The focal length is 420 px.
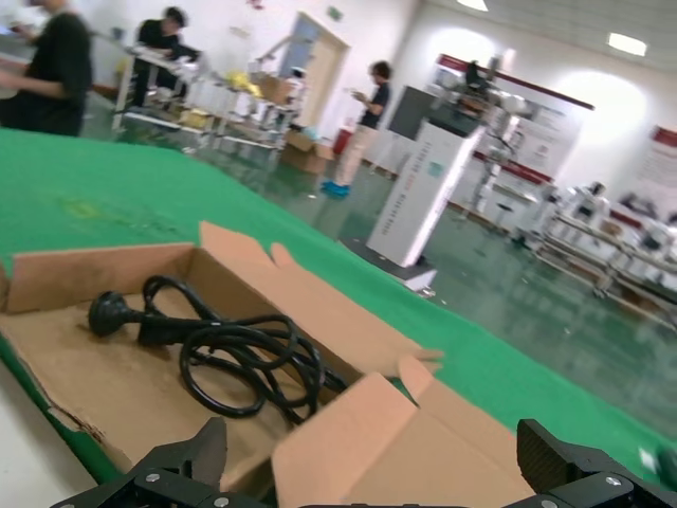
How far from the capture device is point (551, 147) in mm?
6109

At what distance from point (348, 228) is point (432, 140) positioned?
172.6 centimetres

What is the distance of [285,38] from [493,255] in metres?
4.185

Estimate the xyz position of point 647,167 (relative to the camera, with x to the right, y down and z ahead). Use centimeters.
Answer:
(423.0, -122.3, 564.4)

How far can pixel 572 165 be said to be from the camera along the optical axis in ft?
19.802

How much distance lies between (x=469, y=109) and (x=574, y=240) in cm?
448.1

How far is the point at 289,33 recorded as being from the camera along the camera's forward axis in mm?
5911

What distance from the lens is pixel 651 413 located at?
2798mm

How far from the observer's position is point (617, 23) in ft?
18.412

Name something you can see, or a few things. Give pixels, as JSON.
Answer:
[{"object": "cord", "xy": [234, 361]}]

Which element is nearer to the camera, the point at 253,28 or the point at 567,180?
the point at 253,28

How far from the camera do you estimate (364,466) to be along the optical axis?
0.887ft

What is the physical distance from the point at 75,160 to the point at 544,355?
313.6 cm

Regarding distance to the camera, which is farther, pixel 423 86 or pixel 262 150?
pixel 423 86

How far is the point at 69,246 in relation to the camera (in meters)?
0.452

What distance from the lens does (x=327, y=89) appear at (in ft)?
21.688

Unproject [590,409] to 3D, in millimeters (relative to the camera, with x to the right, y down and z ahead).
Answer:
(365, 223, 599)

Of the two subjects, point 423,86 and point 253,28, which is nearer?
point 253,28
